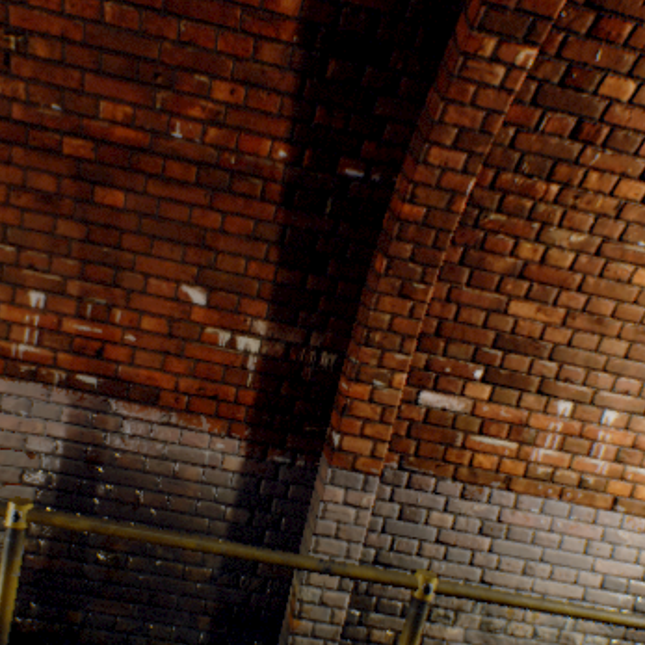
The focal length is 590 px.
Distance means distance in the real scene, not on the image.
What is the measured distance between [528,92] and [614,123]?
0.41 metres

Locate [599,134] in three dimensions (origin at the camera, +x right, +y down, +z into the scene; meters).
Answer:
(1.18, -0.78, 2.89)

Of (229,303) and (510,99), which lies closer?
(510,99)

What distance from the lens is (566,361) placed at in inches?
131

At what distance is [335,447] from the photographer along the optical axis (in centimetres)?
294

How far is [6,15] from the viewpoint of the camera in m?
2.50

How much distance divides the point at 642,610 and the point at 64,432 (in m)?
3.43

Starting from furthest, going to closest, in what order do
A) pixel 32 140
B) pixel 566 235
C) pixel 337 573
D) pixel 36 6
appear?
pixel 566 235 > pixel 32 140 > pixel 36 6 > pixel 337 573

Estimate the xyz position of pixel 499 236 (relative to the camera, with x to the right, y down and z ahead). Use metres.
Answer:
(0.83, -0.38, 3.09)

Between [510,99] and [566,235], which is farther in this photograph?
[566,235]

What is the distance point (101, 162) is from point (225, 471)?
1643mm

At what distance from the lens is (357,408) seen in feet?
9.67

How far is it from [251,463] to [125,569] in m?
0.91

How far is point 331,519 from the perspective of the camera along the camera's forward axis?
2.96 m

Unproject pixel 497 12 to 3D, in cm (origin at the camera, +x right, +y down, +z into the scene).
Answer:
(59, -107, 236)

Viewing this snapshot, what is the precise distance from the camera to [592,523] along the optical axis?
3.43 m

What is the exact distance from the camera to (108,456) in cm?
296

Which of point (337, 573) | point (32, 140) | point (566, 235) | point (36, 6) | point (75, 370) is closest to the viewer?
point (337, 573)

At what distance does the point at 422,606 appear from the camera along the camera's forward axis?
1.78 metres

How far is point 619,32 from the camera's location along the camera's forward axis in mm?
2631

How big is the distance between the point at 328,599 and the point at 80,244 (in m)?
2.19

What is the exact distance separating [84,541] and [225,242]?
68.9 inches

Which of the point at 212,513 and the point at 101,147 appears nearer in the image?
the point at 101,147
